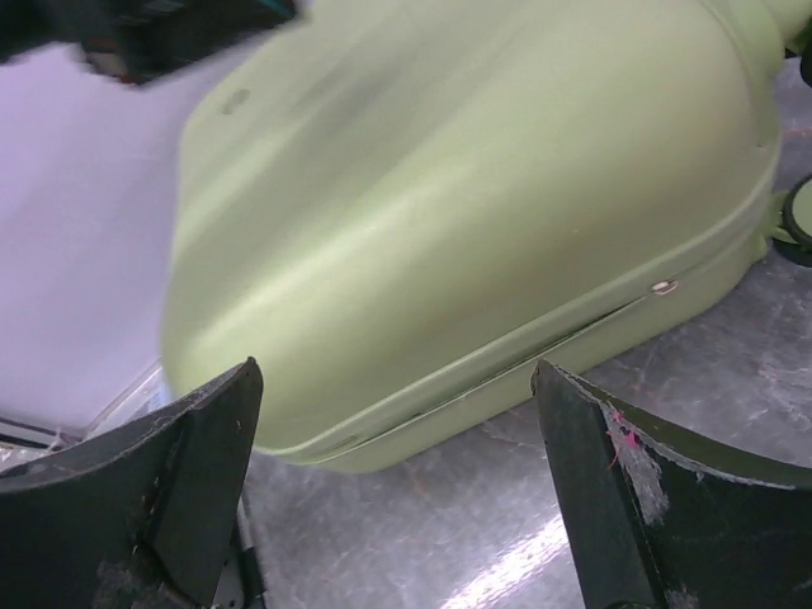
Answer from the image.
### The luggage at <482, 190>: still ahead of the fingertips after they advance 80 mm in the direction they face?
Yes

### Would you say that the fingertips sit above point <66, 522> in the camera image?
Yes

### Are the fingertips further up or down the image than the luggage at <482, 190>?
Down

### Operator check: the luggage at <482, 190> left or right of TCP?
Right

